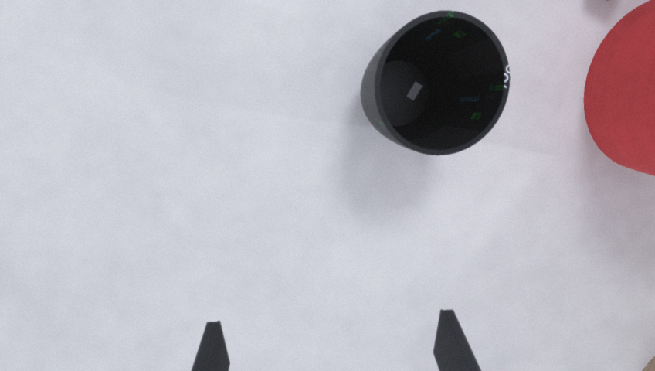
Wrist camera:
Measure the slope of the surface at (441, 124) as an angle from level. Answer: 83 deg
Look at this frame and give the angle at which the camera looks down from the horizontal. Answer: 77 deg
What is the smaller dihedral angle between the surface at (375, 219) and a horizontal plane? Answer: 0 deg
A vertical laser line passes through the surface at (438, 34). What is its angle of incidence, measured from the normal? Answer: 87 deg
